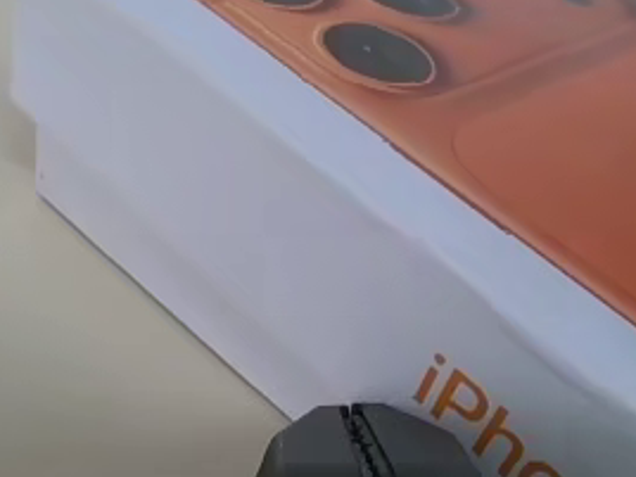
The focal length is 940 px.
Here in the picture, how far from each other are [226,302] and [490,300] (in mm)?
40

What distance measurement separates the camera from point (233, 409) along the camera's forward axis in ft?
0.39

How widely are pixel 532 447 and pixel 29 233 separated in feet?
0.27

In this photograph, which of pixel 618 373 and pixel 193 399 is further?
pixel 193 399

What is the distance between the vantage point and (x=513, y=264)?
3.56 inches

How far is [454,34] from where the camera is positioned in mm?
126

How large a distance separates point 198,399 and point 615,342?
0.06m

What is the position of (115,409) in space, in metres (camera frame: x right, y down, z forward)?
(-0.025, 0.022, 0.115)

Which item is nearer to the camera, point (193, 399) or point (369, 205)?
point (369, 205)

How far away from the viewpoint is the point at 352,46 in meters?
0.12

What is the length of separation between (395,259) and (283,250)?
16mm

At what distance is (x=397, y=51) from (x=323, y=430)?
0.168ft

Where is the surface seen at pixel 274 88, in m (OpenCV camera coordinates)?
(-0.005, -0.016, 0.103)

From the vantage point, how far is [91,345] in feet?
0.40

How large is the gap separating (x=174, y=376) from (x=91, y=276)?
0.02 meters

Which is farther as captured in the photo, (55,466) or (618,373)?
(55,466)

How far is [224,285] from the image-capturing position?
0.375 ft

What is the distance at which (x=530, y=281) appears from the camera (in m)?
0.09

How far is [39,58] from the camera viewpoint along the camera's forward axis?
122mm

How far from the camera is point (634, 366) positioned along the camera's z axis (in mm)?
84

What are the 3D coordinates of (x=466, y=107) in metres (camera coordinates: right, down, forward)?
(0.017, -0.015, 0.111)
